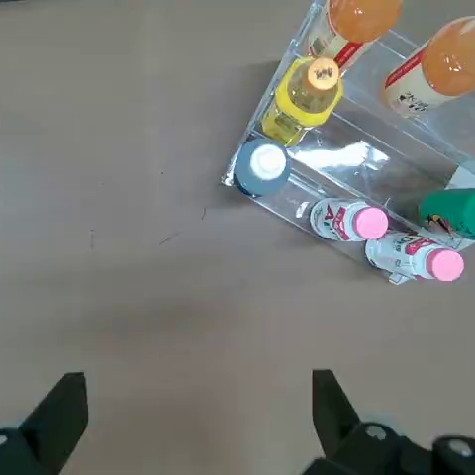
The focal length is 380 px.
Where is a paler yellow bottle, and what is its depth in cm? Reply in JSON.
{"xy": [309, 89], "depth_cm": 34.6}
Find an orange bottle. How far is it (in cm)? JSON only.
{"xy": [463, 56], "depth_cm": 30.9}
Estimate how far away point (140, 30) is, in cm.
62.6
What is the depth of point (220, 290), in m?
0.666
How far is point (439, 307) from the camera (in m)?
0.670
